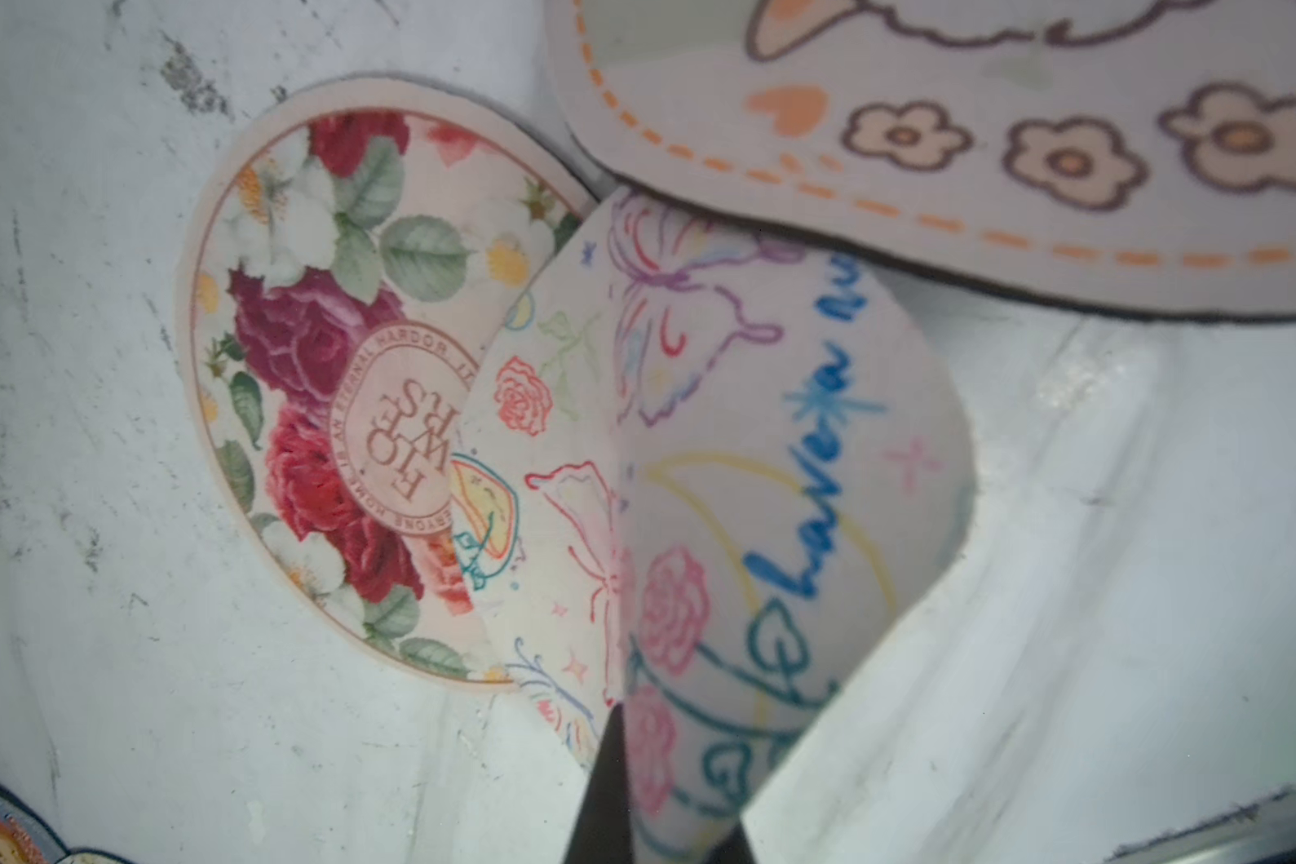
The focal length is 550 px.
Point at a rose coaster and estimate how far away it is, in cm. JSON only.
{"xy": [381, 219], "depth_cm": 15.3}
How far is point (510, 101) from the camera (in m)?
0.134
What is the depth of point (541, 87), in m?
0.131
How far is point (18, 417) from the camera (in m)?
0.228
